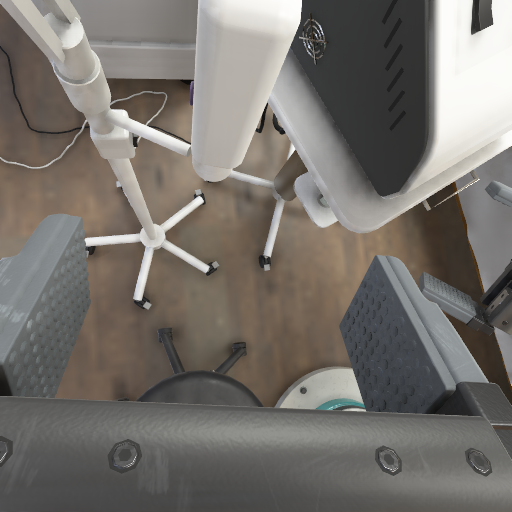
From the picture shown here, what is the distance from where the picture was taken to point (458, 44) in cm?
39.9

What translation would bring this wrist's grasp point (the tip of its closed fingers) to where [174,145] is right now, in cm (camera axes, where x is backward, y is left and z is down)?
(-28.6, 8.2, -13.2)

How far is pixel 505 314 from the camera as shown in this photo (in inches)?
12.86

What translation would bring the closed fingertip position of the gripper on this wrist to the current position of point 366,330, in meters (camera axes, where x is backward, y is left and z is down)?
(0.003, -0.047, 0.018)

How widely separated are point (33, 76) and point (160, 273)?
0.819 metres

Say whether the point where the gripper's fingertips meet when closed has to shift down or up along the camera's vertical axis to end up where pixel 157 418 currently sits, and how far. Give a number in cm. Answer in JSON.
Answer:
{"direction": "down", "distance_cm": 1.8}

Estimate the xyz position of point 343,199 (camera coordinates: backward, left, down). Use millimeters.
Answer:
(-611, -144, -93)

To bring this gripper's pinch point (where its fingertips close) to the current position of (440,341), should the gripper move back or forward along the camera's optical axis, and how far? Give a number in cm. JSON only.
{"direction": "back", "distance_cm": 3.2}

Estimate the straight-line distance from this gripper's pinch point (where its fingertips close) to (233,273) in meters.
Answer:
1.215

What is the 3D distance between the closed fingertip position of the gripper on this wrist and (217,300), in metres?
1.205

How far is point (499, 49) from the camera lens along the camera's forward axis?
16.97 inches

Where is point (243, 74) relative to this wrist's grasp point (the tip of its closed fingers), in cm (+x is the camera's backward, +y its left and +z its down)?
(-5.1, -0.3, -9.7)

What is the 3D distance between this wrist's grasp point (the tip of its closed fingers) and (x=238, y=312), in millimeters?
1214

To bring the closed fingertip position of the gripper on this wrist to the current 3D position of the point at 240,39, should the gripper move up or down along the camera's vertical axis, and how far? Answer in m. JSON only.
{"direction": "up", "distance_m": 0.101}

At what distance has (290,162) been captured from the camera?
1.105 metres

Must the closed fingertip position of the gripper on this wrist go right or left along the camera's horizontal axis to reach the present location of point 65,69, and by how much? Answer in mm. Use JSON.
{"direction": "left", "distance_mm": 159}

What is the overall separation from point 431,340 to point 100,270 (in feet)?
4.239

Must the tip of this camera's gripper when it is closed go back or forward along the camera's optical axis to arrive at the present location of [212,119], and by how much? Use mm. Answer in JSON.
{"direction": "forward", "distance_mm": 97}

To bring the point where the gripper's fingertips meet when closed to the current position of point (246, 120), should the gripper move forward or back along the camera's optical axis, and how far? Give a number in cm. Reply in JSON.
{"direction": "forward", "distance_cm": 9.5}

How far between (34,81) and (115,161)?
105.5 centimetres
